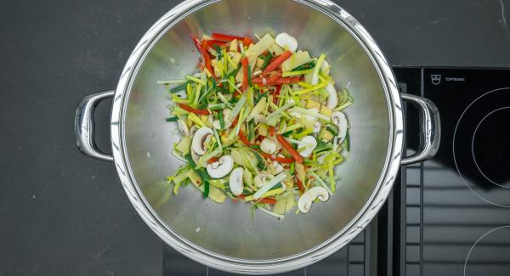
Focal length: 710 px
Q: What is the longest dimension of the chopped green onion located at column 269, row 185?
A: roughly 5.1 cm
Q: Tell me the width of the chopped green onion located at column 269, row 185 in the real world.
A: roughly 0.8 cm
Q: If you measured the red bell pepper strip located at column 276, row 82 with a tape, what would you get along its longest side?
A: roughly 6.4 cm
Q: Estimate the camera's range to the chopped green onion located at column 269, row 185.
A: roughly 92.4 cm
